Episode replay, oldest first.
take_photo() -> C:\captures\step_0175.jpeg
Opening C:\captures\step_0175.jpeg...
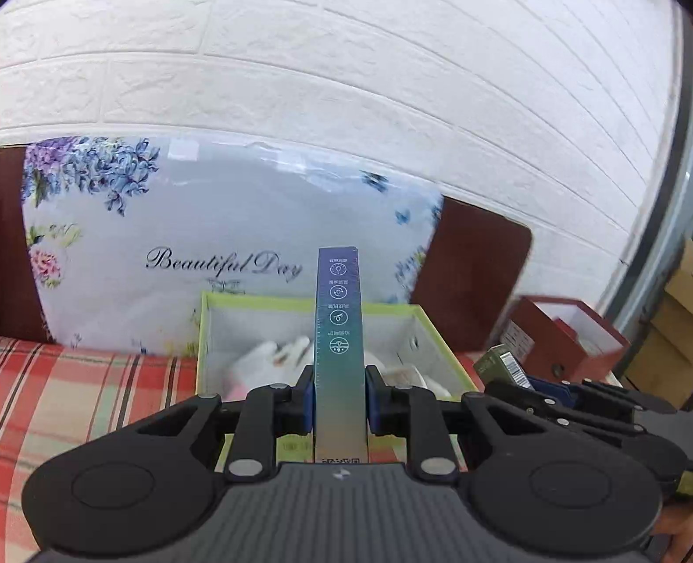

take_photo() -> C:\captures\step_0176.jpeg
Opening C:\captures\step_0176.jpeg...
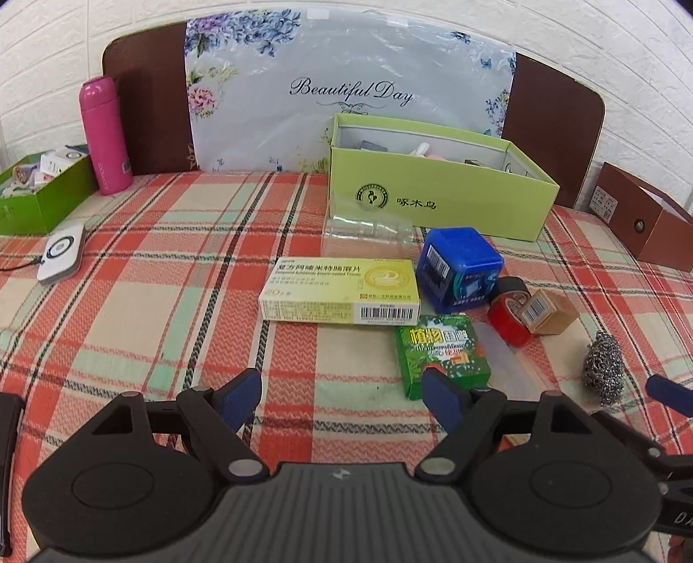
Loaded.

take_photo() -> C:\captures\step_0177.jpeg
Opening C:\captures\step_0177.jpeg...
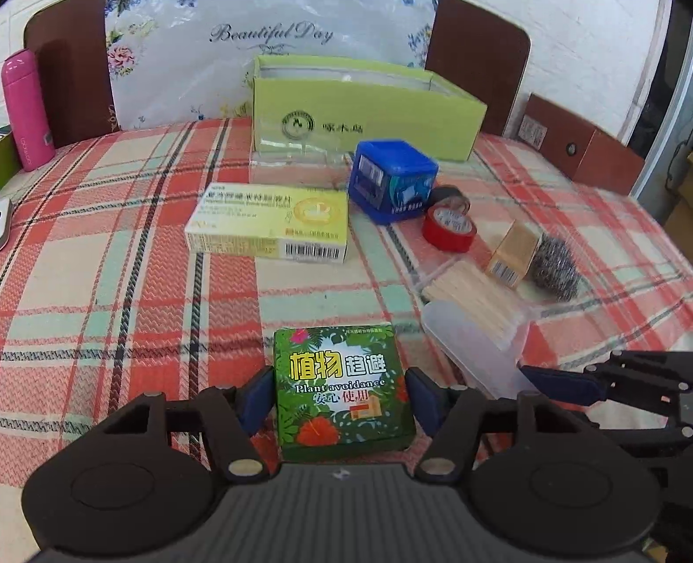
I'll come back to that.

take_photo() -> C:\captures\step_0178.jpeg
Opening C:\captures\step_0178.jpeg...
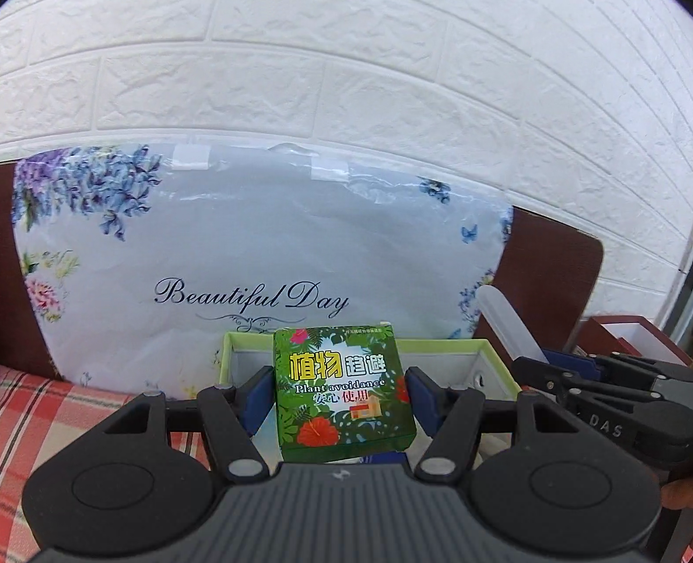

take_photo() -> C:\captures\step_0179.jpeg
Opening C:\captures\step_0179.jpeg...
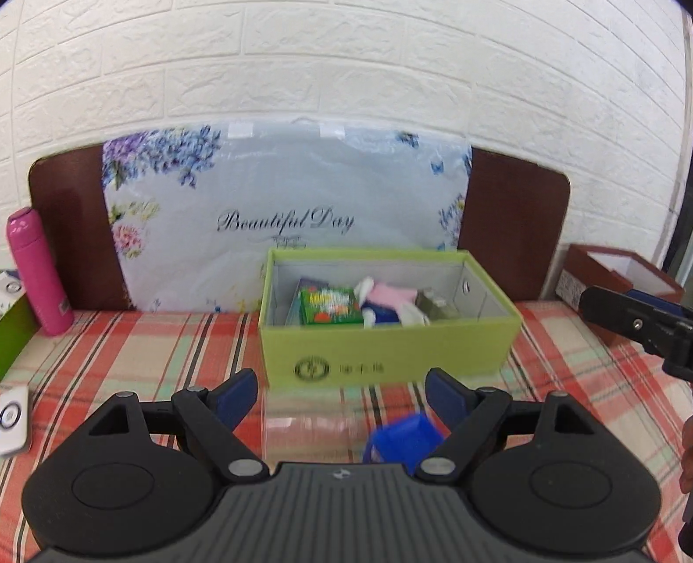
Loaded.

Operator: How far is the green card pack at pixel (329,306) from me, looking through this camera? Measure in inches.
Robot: 13.8 in
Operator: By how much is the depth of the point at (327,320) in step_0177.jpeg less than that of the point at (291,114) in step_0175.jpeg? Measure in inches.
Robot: 3.7 in
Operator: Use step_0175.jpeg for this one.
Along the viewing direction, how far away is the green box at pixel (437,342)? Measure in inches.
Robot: 15.2 in
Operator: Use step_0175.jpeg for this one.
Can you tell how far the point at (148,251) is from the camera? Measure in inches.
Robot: 11.4 in
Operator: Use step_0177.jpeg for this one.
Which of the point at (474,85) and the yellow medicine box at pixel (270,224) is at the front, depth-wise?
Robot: the yellow medicine box at pixel (270,224)
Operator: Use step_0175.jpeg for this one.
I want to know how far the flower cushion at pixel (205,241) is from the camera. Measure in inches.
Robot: 12.1 in
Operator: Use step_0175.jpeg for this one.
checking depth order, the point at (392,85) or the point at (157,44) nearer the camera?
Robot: the point at (157,44)
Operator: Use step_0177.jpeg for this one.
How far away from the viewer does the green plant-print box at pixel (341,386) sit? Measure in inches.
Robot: 5.2 in
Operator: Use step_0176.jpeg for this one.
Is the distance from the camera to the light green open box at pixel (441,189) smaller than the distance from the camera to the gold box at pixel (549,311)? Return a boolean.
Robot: false
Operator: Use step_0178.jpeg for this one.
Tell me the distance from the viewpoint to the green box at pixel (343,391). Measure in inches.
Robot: 5.1 in
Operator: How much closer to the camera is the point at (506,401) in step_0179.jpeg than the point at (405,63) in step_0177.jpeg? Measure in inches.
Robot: 13.1 in
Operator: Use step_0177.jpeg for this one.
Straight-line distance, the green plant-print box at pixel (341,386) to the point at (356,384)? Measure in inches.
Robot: 0.3 in
